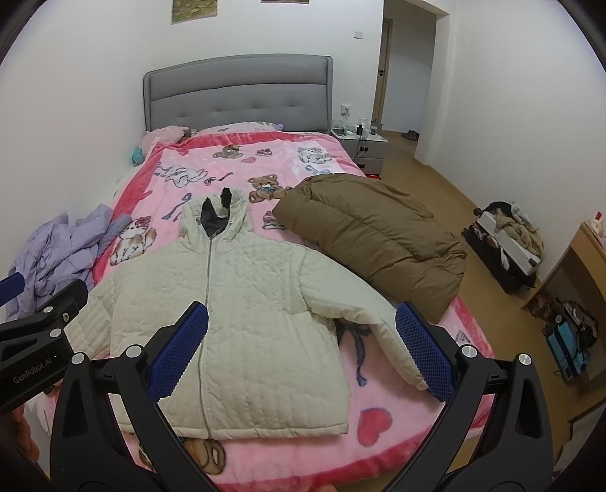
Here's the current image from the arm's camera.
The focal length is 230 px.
Input: What's the z-distance of the surface at (355, 148) from the camera?
Output: about 1.84 m
Input: I'm trying to tell which is farther from the camera, the surface at (277, 355) or the surface at (208, 106).
Output: the surface at (208, 106)
Input: Can you see whether the surface at (341, 137) or the surface at (115, 193) is farther from the camera?
Output: the surface at (341, 137)
Input: Depth comparison between the surface at (458, 202) and the surface at (236, 154): which is farther?
Output: the surface at (458, 202)
Input: Now find how far the surface at (115, 193) is from the surface at (208, 106).
Output: about 1.02 m
Input: Give me the direct distance from the surface at (458, 202) to the surface at (355, 148).
Output: about 1.30 m
Input: Report the point-to-point distance between the surface at (341, 137) and the surface at (277, 355).
Output: about 1.79 m
